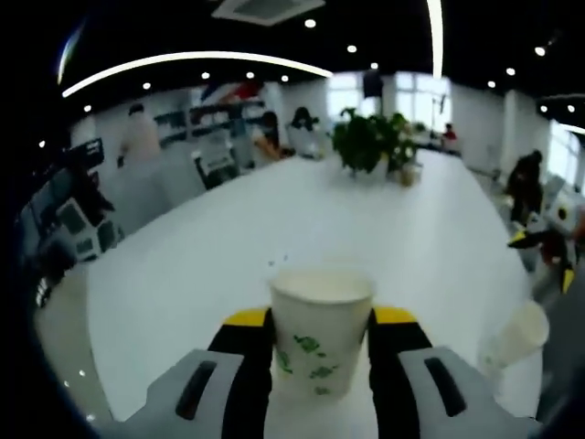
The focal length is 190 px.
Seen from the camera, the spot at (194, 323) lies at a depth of 10 inches.
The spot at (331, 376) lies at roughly 3 inches from the camera.
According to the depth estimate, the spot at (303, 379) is 3 inches from the camera.
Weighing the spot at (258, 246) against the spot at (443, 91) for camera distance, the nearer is the spot at (258, 246).
